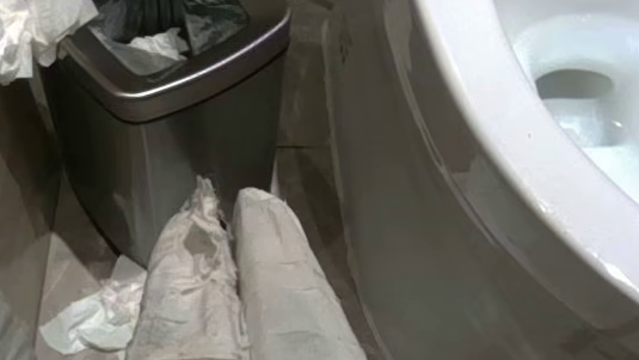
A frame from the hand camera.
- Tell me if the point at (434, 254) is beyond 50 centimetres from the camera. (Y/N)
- Y.
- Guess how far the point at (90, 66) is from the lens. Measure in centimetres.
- It's roughly 60 centimetres from the lens.
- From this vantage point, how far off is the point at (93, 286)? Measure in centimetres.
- It's about 82 centimetres away.
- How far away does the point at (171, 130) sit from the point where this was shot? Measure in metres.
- 0.62 metres.
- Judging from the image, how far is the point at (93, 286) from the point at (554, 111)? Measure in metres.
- My estimate is 0.49 metres.
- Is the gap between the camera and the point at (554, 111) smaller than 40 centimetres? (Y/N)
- N.
